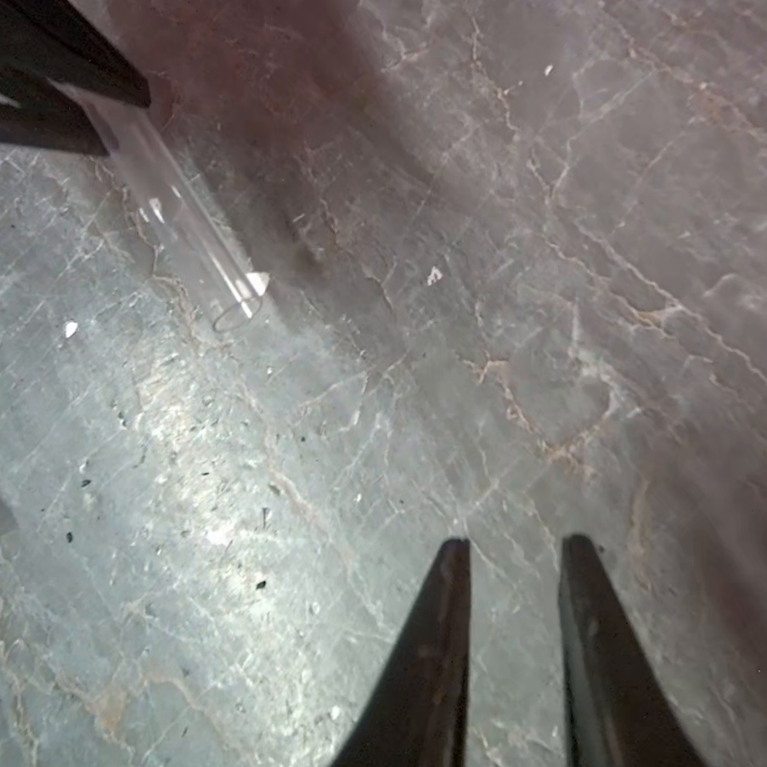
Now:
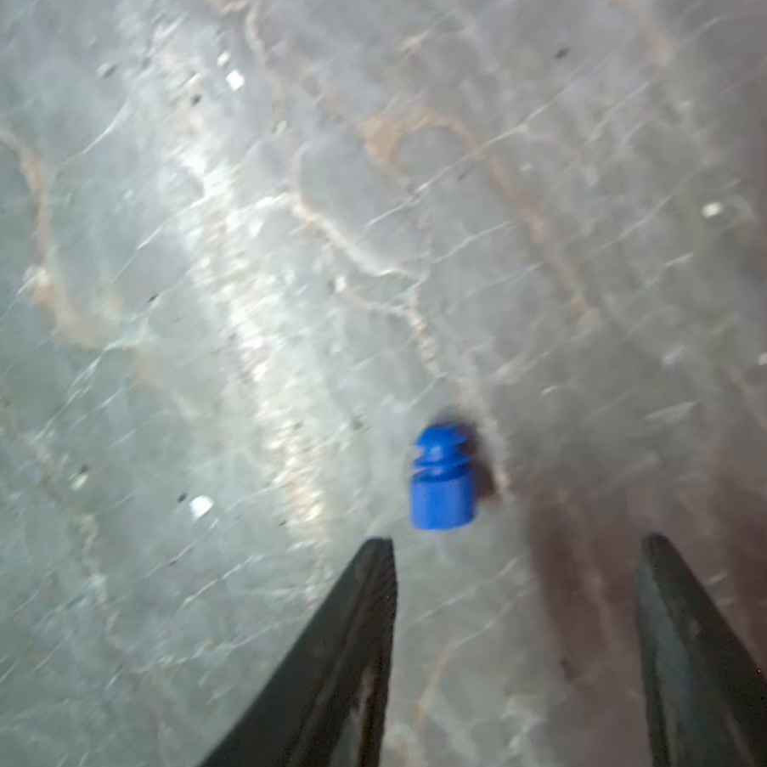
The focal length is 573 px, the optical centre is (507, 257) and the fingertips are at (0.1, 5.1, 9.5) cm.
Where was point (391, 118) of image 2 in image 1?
[117, 687]
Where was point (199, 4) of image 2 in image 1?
out of view
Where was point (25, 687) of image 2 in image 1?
out of view
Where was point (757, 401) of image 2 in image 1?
out of view
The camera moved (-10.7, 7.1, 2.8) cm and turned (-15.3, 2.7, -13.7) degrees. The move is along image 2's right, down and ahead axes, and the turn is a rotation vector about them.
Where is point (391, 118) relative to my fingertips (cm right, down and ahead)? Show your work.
Match in image 1: (117, 687)
Lens distortion: small
Without the rotation = (117, 687) rotated by (15.3, -2.7, 13.7) degrees = (62, 403)
Shift in x = 62 − 391 = -329 px
Pixels from centre = 62 − 507 = -445 px
Depth = (focal length × move right − pixels from centre × move ahead) / shift = (573 × (-10.7) − (-445) × 2.8) / (-329) = (-6131.1 − (-1246)) / (-329) = -4885.1 / (-329) = 14.8 cm
Right of the camera ≈ -3.0 cm
Down from the camera ≈ -3.4 cm
From the fingertips = (right, down, depth) − fingertips = (-3.0, -3.4, 14.8) − (0.1, 5.1, 9.5) = (-3.1, -8.5, 5.3) cm
Is that point where the fingertips would close? no
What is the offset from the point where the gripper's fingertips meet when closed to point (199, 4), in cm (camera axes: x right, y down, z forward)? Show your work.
Match in image 1: out of view, so can't triangulate
Depth ≈ 14.8 cm
Right of the camera ≈ -8.0 cm
Down from the camera ≈ -6.1 cm
From the fingertips = (right, down, depth) − fingertips = (-8.0, -6.1, 14.8) − (0.1, 5.1, 9.5) = (-8.1, -11.2, 5.3) cm
Is that point where the fingertips would close? no
